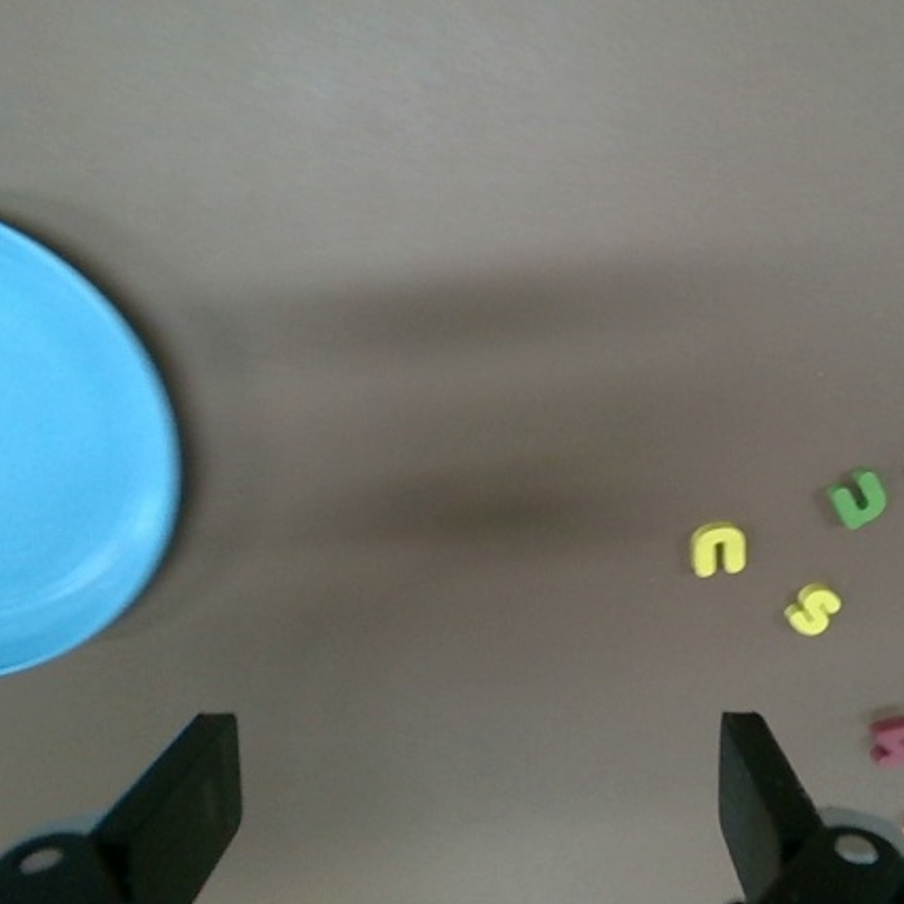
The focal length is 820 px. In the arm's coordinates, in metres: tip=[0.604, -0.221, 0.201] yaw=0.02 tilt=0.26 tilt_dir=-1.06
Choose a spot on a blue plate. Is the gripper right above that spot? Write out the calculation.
Blue plate: at (17, 456)
Going straight down, the gripper lands at: (451, 421)
Offset right in the image ≈ -0.177 m
Offset up in the image ≈ 0.000 m
Image right, in the arm's axes = (cos(yaw), sin(yaw)) = (cos(0.02), sin(0.02)) = (1.000, 0.020)
Image up, in the arm's axes = (-sin(yaw), cos(yaw)) = (-0.020, 1.000)
Move = offset right × image right + offset up × image up = -0.177 × (1.000, 0.020) + 0.000 × (-0.020, 1.000) = (-0.177, -0.004) m
New position = tip + move = (0.604, -0.221) + (-0.177, -0.004) = (0.427, -0.225) m
Length of the move = √((-0.177)² + (-0.004)²) = 0.177 m
Lined up (within 0.02 m)? 0.177 ≥ 0.02, so no
